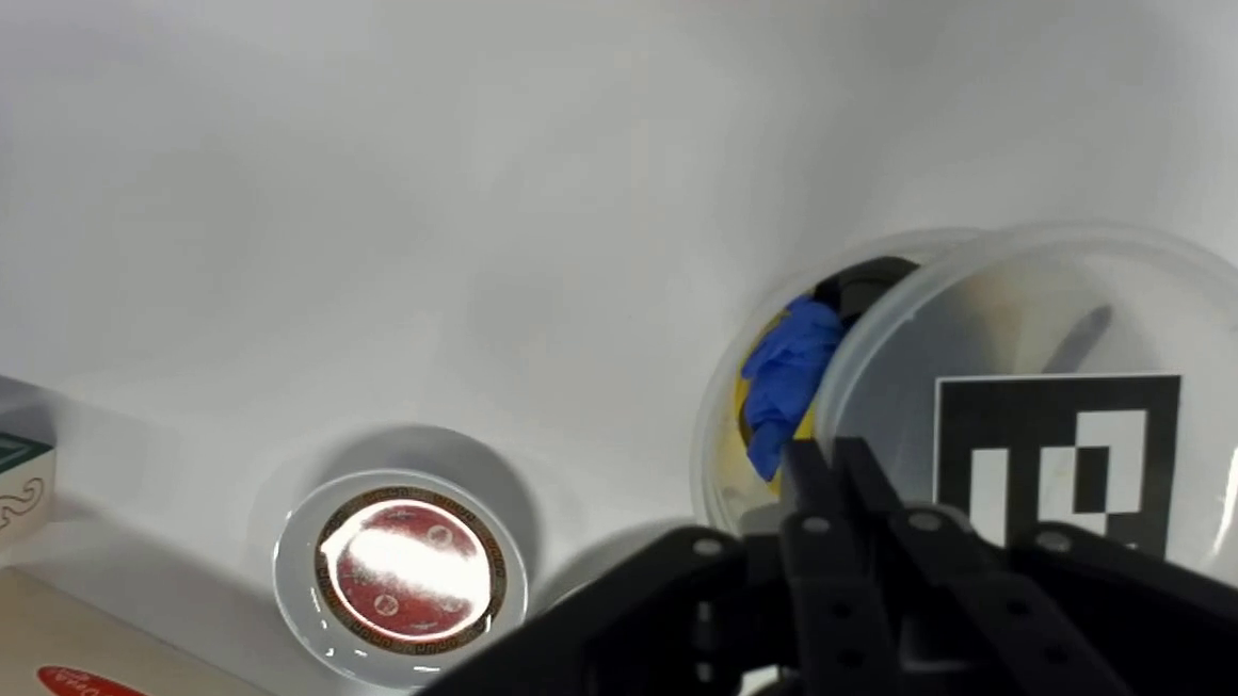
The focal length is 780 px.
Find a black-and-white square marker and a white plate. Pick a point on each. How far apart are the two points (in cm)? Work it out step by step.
Black-and-white square marker: pixel (1054, 440), depth ≈ 17.5 cm
White plate: pixel (400, 571), depth ≈ 27.8 cm
Offset in the image plane ≈ 19.1 cm
Depth offset = 27.8 - 17.5 = 10.3 cm
Distance = sqrt(offset in the image plane^2 + depth offset^2) = sqrt(19.1^2 + 10.3^2) = 21.7 cm
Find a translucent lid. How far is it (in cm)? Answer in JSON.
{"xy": [1073, 382], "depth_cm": 17.6}
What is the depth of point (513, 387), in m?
0.264
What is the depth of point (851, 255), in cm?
25.3
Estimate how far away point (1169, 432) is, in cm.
17.5
